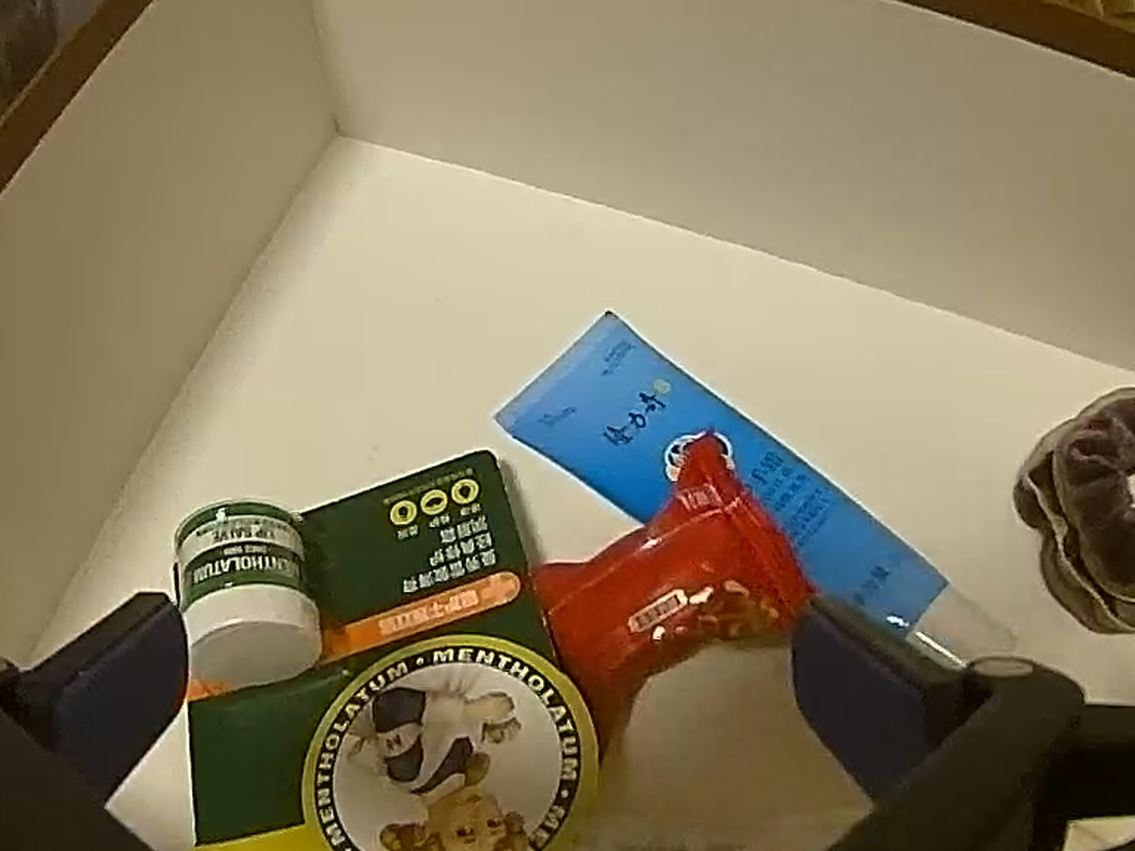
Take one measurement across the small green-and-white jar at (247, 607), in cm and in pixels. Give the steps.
Actual span ≈ 4.3 cm
Endpoints: (231, 502), (259, 685)
Span in pixels = √((259 − 231)² + (685 − 502)²) = 185 px
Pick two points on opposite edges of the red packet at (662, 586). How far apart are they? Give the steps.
Actual span ≈ 5.6 cm
Endpoints: (560, 656), (770, 513)
Span in pixels = √((770 − 560)² + (656 − 513)²) = 254 px
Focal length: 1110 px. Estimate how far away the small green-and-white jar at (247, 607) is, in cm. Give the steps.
Depth = focal length × actual span / span in pixels = 1110 × 4.3 / 185 = 25.8 cm
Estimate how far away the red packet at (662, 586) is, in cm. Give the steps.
Depth = focal length × actual span / span in pixels = 1110 × 5.6 / 254 = 24.5 cm
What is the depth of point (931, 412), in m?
0.288
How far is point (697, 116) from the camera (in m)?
0.279
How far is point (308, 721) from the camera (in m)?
0.241
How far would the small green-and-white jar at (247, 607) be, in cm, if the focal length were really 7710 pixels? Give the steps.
Depth = focal length × actual span / span in pixels = 7710 × 4.3 / 185 = 179.2 cm
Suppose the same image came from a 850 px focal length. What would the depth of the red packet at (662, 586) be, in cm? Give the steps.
Depth = focal length × actual span / span in pixels = 850 × 5.6 / 254 = 18.7 cm
